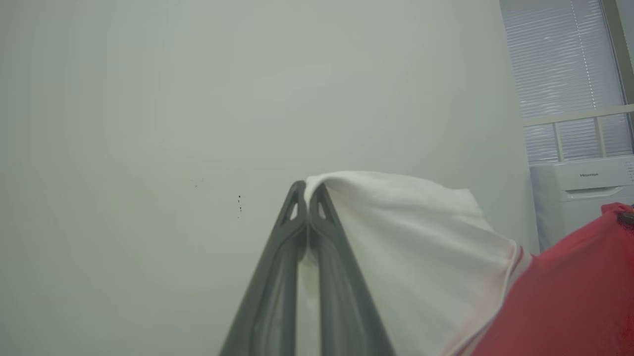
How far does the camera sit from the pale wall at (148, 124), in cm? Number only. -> 47.0
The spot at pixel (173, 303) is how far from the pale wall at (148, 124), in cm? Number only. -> 35.2
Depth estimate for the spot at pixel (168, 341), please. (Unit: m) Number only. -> 0.442
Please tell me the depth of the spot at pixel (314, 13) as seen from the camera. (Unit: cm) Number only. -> 62.2
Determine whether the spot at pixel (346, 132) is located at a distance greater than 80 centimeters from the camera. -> no
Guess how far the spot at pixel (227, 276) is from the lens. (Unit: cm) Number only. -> 49.6
